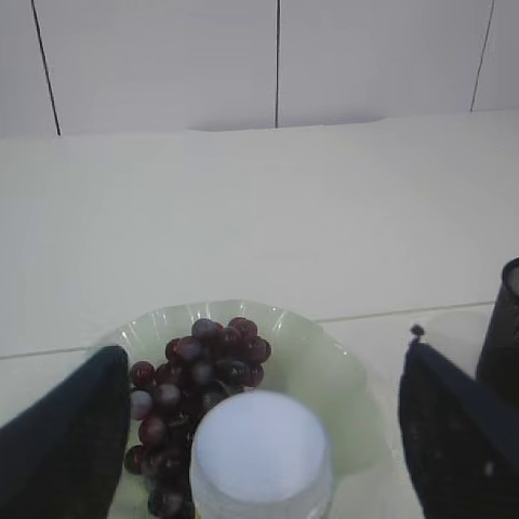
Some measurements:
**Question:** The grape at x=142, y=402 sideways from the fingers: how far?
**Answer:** 75 mm left

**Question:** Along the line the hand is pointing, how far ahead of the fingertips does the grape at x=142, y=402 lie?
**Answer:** 178 mm

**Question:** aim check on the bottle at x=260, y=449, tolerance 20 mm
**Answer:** no

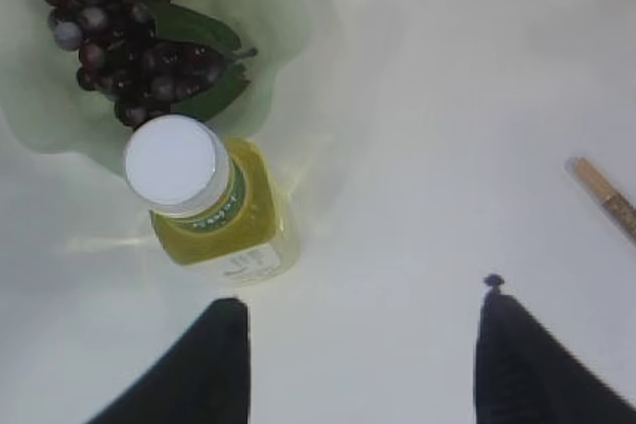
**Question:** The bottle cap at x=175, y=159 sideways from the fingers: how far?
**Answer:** 73 mm left

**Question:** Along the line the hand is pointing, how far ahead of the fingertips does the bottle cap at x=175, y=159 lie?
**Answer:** 174 mm

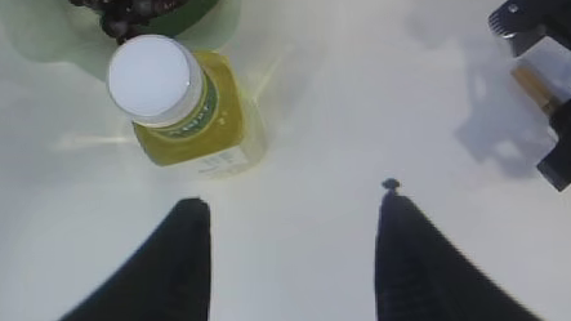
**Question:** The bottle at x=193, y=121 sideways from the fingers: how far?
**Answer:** 46 mm left

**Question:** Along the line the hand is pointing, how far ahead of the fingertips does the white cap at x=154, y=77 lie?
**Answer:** 161 mm

